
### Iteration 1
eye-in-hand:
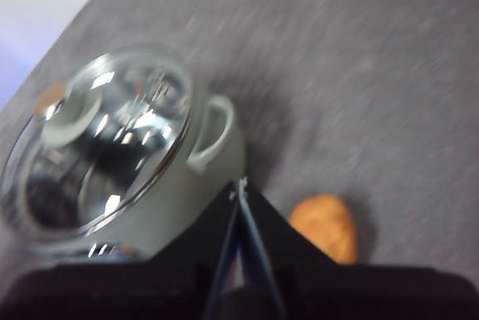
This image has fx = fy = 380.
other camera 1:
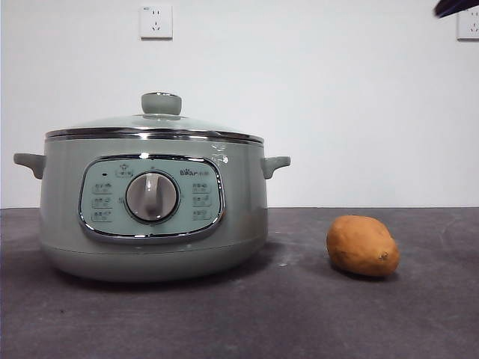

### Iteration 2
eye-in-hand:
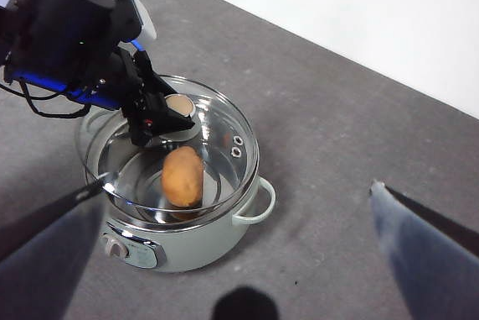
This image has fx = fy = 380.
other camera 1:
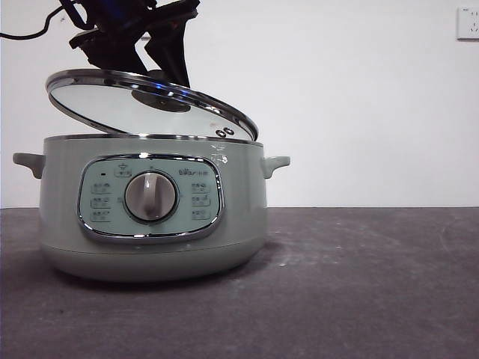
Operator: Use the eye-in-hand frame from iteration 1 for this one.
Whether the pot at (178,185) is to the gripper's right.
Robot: no
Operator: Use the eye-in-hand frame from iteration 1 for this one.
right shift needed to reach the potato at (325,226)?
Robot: yes
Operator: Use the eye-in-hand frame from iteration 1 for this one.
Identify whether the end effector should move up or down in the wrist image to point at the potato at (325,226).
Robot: down
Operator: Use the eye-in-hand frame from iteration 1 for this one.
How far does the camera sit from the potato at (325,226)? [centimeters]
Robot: approx. 31.9 centimetres
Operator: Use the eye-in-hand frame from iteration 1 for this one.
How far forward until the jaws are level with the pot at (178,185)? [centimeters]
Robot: approx. 17.2 centimetres
